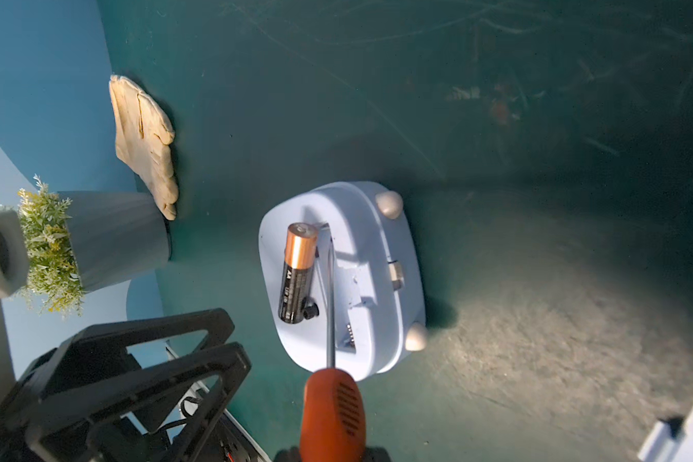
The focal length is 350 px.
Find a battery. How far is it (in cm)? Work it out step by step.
Location: (302, 232)
Endpoints: (291, 323), (304, 222)
Span in pixels = √((304 − 291)² + (323 − 222)²) = 102 px
Physical span ≈ 5.2 cm
Distance = focal length × physical span / span in pixels = 350 × 5.2 / 102 = 17.8 cm
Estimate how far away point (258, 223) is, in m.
0.28
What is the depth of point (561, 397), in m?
0.13
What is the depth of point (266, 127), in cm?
24.1
